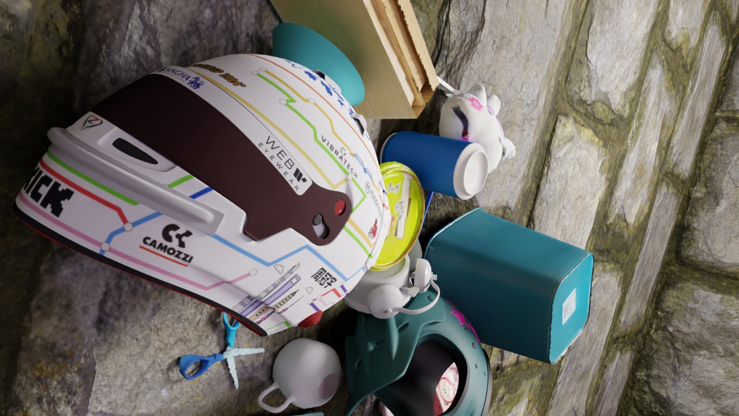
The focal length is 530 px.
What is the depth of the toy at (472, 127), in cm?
84.9
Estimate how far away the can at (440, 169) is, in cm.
76.3
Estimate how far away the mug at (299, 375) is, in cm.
72.1
